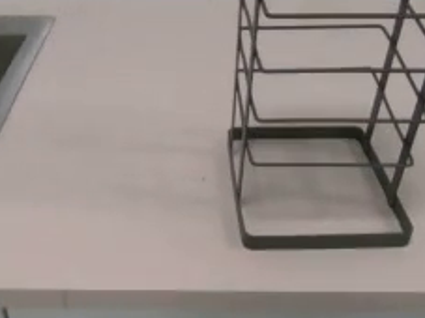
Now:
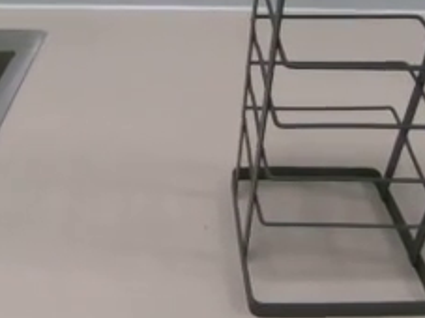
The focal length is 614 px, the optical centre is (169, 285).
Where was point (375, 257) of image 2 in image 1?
[355, 197]
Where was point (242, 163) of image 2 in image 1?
[235, 123]
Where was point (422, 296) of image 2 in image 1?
[397, 229]
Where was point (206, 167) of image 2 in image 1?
[202, 129]
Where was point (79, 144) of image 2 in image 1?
[87, 112]
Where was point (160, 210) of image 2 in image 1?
[162, 164]
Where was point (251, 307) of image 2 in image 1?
[244, 241]
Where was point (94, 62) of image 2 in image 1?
[100, 42]
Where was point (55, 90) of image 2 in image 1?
[64, 67]
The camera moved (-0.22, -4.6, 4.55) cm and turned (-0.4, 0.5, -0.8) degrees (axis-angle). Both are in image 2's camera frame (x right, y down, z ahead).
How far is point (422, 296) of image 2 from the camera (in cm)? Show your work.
Same point in image 1: (397, 229)
Lens distortion: small
Corrected for the turn = (397, 229) rotated by (0.4, -0.5, 0.8) degrees = (392, 228)
Parallax in y = 228 - 296 = -68 px
Pixels from centre = 228 - 285 = -57 px
Depth = (focal length * move down - pixels from centre * move ahead) / parallax = (614 * (-4.6) - (-57) * 4.55) / (-68) = (-2824.4 - (-259.35)) / (-68) = -2565.05 / (-68) = 37.7 cm
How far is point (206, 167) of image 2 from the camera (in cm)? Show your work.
Same point in image 1: (202, 129)
Lens distortion: small
Corrected for the turn = (202, 129) rotated by (0.4, -0.5, 0.8) degrees = (199, 125)
Parallax in y = 125 - 167 = -42 px
Pixels from centre = 125 - 285 = -160 px
Depth = (focal length * move down - pixels from centre * move ahead) / parallax = (614 * (-4.6) - (-160) * 4.55) / (-42) = (-2824.4 - (-728)) / (-42) = -2096.4 / (-42) = 49.9 cm
